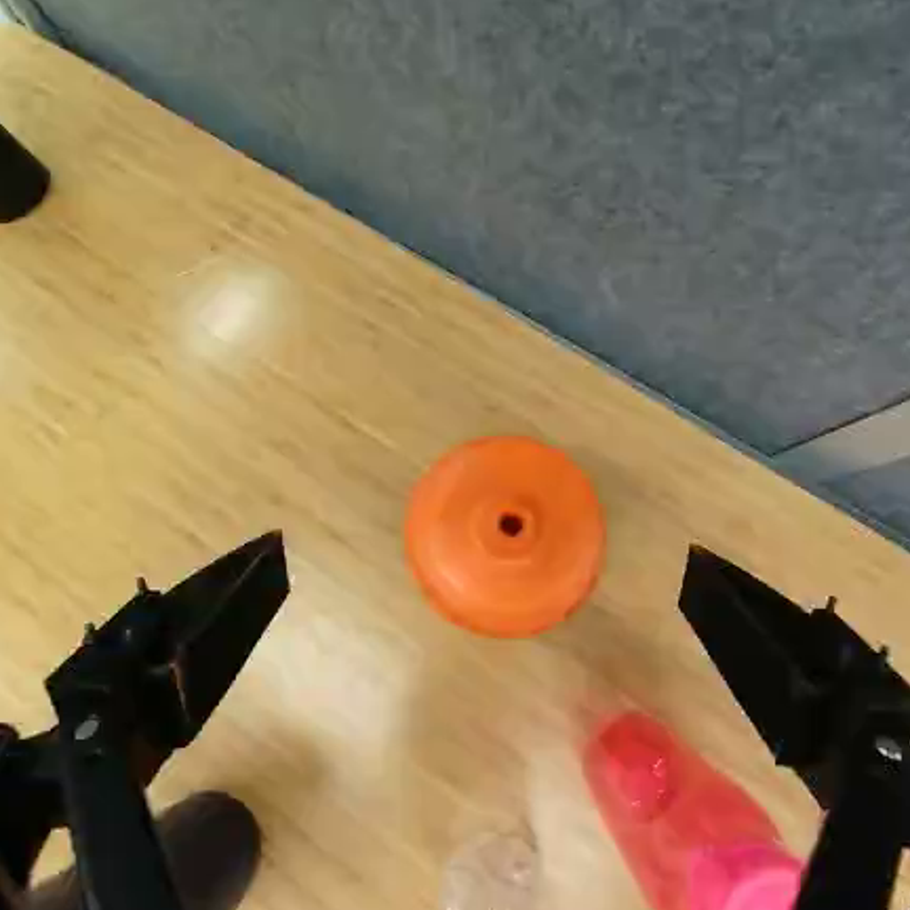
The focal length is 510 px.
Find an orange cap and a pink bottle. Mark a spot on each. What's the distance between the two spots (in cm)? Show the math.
Orange cap: at (502, 512), depth ≈ 15.8 cm
Pink bottle: at (704, 852), depth ≈ 18.9 cm
Gap across the image ≈ 15.4 cm
Depth gap = 18.9 − 15.8 = 3.1 cm
Straight-line distance = √(gap across the image² + depth gap²) = √(15.4² + 3.1²) = 15.7 cm
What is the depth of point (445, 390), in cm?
39.8
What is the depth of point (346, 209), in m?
0.478
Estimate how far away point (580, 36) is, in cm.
22.5
